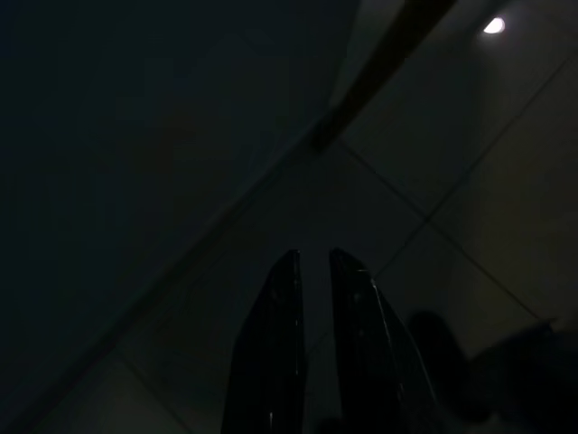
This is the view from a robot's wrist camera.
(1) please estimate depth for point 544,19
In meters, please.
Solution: Point 544,19 sits about 0.821 meters away.
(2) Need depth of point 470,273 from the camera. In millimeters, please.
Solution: About 657 millimeters.
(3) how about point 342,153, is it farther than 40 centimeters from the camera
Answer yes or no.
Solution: Yes
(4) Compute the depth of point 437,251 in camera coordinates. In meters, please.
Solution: Roughly 0.660 meters.
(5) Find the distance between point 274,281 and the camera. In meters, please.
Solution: It's 0.084 meters away.
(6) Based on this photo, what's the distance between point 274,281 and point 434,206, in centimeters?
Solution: Close to 65.6 centimeters.
